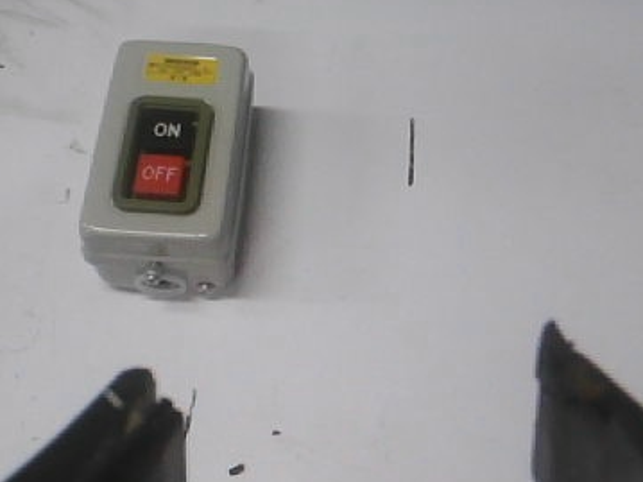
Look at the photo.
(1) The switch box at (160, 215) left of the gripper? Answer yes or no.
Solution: Yes.
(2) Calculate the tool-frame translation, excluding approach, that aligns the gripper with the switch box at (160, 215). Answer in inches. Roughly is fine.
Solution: left 3; down 2
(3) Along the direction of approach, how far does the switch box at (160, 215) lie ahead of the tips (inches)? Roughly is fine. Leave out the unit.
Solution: 8
